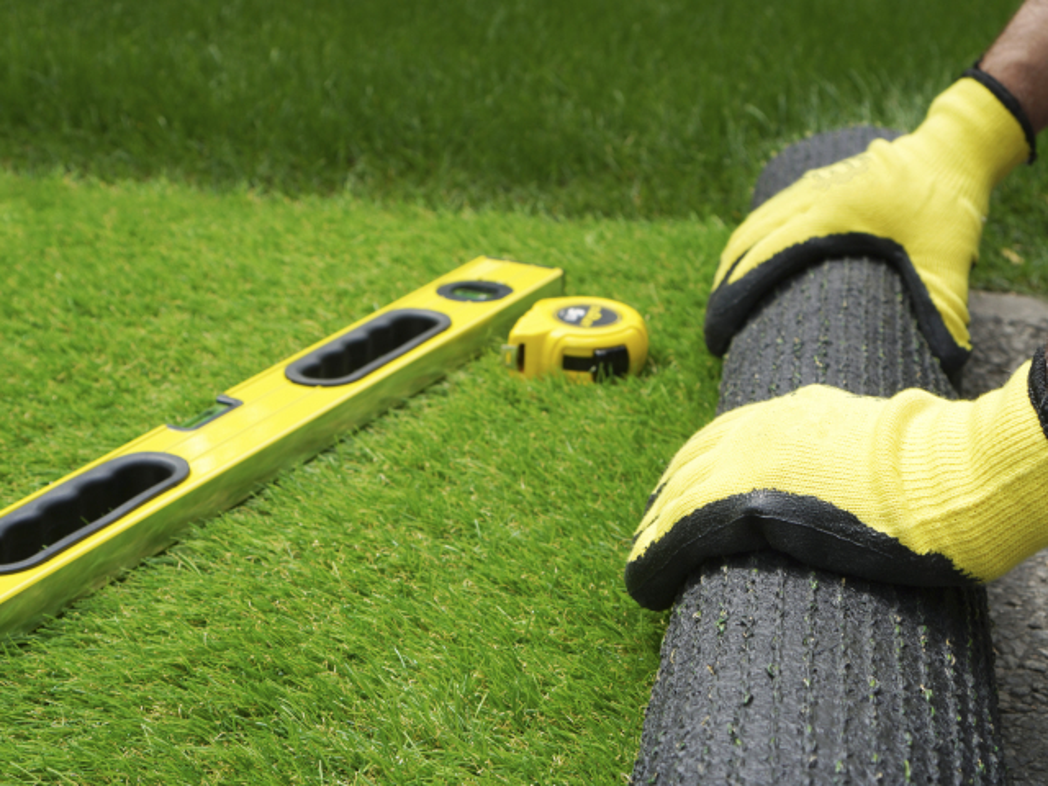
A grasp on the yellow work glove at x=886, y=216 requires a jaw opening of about 4.6 inches.
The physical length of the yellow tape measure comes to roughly 3.2 inches.
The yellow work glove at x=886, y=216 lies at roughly 27.4 inches from the camera.
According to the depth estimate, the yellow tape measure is 30.1 inches from the camera.
